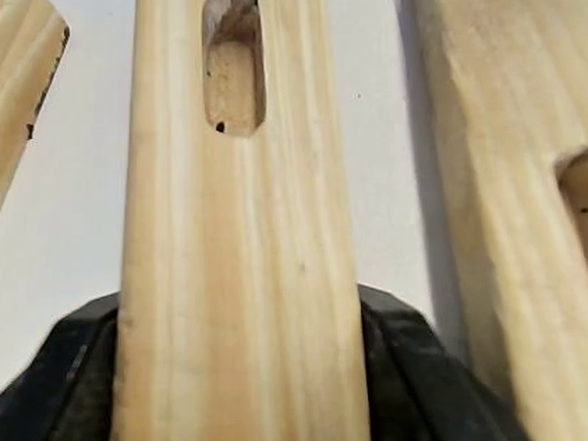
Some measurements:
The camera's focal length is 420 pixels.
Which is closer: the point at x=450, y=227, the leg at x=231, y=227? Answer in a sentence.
It looks like the leg at x=231, y=227 is nearer.
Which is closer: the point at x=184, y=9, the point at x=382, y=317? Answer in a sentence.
It looks like the point at x=382, y=317 is nearer.
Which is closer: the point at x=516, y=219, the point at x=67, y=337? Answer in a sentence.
It looks like the point at x=67, y=337 is nearer.
